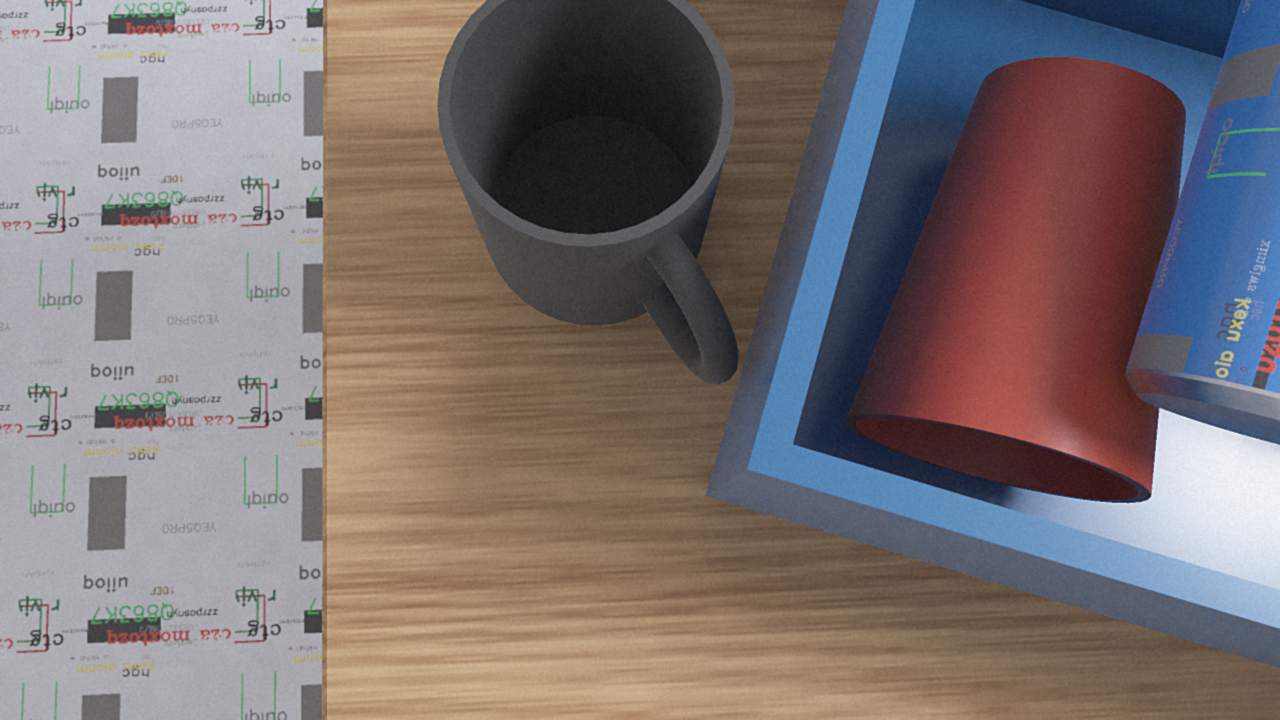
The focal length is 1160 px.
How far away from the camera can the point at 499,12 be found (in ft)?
0.961

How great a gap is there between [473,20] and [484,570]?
169mm

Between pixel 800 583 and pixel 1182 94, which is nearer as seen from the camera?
pixel 800 583

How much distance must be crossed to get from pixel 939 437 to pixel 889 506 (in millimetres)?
123

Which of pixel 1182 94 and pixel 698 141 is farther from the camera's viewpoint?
pixel 1182 94

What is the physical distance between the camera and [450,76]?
0.286m

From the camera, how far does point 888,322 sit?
0.330 m

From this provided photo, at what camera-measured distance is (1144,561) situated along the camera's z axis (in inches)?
9.81

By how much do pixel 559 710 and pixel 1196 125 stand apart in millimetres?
284

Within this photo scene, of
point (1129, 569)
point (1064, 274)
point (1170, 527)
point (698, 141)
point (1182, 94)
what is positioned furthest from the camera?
point (1182, 94)

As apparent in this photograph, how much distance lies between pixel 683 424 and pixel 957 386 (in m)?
0.103

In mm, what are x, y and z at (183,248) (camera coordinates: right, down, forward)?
(-442, -108, 1122)

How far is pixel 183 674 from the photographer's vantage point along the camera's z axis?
1057mm

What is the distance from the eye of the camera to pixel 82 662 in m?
1.057

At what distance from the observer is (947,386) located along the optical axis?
0.977 feet

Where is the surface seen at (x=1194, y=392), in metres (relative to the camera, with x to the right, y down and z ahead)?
(0.123, 0.007, 0.258)

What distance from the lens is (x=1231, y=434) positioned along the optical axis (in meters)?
0.373
